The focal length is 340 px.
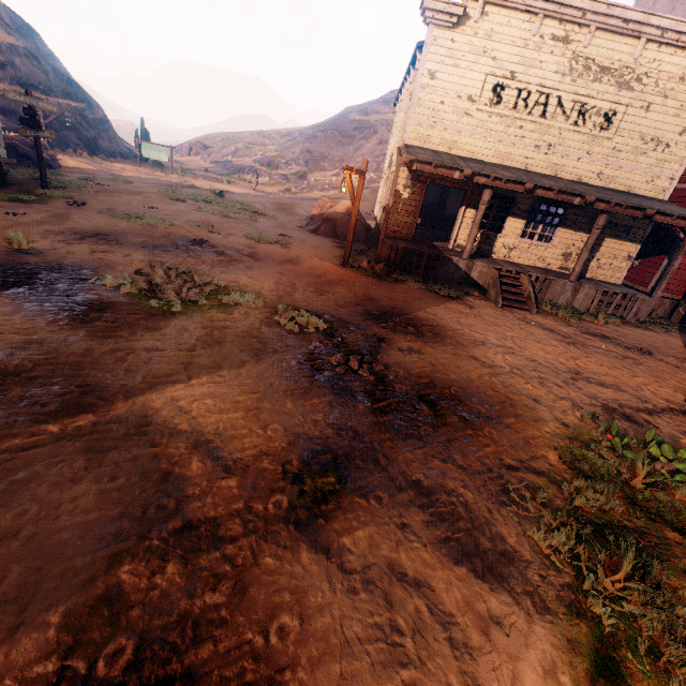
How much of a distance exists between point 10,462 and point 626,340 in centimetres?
1384

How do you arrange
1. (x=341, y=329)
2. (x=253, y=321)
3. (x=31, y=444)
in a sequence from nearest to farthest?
1. (x=31, y=444)
2. (x=253, y=321)
3. (x=341, y=329)

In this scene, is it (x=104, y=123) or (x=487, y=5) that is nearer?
(x=487, y=5)

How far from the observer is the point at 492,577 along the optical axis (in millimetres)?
2922

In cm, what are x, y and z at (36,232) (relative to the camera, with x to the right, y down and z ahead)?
(-778, -282, 872)

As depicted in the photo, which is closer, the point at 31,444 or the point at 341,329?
the point at 31,444

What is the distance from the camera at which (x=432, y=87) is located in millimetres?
11719

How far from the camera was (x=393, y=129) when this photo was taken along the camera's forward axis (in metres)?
19.1

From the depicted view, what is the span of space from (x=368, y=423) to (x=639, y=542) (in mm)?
3054

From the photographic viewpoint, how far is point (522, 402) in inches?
226

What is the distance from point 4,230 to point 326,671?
1124cm

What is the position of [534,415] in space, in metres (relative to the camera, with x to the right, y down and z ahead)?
(3.04, 1.15, 5.46)

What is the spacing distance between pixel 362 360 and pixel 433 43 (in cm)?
1167

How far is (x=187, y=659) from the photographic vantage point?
2.09 metres

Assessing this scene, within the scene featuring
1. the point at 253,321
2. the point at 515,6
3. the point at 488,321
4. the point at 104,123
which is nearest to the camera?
the point at 253,321

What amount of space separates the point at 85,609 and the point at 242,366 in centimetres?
323

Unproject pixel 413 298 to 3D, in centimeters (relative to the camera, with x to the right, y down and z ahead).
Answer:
(206, -131, 1007)

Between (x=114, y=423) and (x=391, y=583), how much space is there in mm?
3149

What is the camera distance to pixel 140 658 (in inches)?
81.0

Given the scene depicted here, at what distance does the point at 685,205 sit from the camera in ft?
44.3

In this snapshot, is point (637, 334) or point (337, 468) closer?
point (337, 468)

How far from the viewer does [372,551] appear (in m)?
2.93

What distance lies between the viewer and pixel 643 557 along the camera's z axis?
3.05 meters
